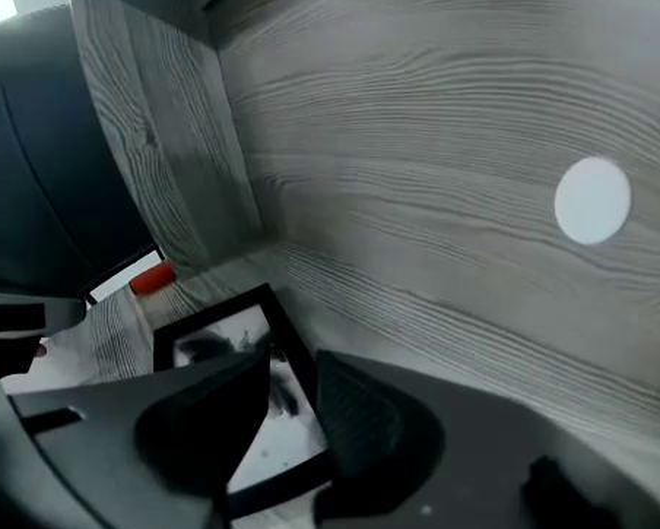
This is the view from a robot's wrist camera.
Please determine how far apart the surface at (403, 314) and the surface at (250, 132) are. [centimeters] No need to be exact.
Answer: Best guess: 26 cm.
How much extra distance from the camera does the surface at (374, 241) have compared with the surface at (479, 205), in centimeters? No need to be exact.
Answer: Around 7 cm, I think.
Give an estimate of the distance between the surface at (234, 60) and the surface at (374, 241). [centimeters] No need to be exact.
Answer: Looks like 26 cm.
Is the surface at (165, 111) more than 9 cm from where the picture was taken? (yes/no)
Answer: Yes.
